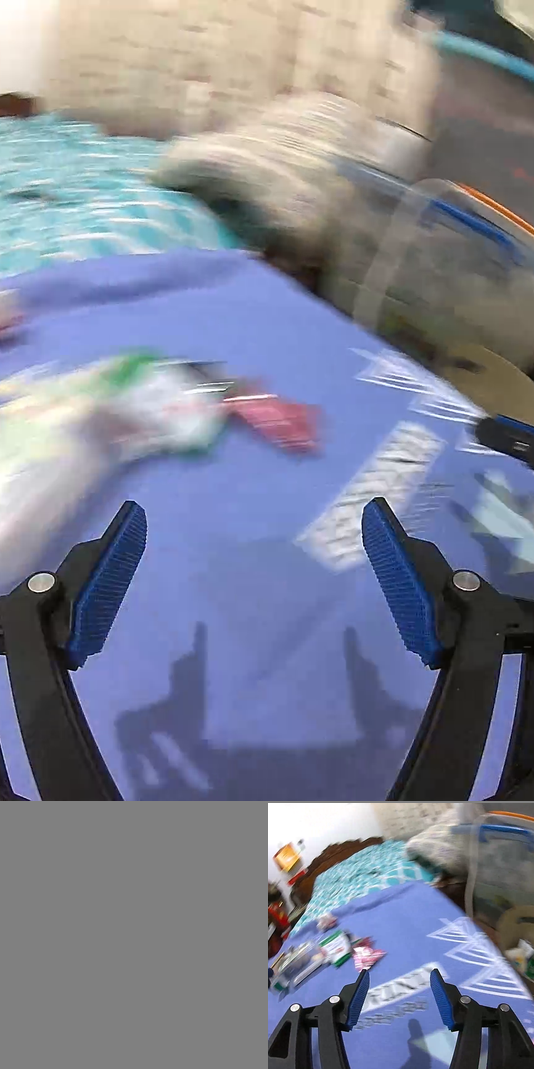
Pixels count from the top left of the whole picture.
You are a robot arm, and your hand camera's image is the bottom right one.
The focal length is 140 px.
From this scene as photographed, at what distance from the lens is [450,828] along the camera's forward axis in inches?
13.36

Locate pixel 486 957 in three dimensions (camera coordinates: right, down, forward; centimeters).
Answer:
(12.1, 3.0, 17.0)

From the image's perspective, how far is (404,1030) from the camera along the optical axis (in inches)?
5.51

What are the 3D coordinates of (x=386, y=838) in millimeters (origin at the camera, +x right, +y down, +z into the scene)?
(-238, -1665, 1968)

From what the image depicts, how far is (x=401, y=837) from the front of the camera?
5.420 feet

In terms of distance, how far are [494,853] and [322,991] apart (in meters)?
0.54

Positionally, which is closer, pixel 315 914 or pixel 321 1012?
pixel 321 1012

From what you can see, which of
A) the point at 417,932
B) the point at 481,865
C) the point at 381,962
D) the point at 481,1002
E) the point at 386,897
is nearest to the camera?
the point at 481,1002

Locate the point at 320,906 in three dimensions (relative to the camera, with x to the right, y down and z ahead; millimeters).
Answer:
(-559, -205, 847)

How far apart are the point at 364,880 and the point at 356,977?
2.968 ft

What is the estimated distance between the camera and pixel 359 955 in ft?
0.85

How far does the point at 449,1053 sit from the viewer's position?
101 mm

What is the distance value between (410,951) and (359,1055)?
0.19 metres

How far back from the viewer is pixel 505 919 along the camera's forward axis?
0.23 metres

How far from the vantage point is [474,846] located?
1.051 ft

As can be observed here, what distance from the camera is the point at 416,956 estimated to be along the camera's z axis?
227 mm

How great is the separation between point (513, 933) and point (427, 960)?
0.23 metres

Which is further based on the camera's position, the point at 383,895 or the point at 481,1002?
the point at 383,895

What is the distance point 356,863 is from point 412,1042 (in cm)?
203.0

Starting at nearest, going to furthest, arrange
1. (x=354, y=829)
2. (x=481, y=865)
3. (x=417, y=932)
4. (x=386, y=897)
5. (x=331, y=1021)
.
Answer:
(x=331, y=1021) < (x=417, y=932) < (x=481, y=865) < (x=386, y=897) < (x=354, y=829)

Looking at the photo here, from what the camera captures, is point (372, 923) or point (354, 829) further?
point (354, 829)

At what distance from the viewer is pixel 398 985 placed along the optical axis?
195 millimetres

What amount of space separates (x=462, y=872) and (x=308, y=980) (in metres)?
0.62
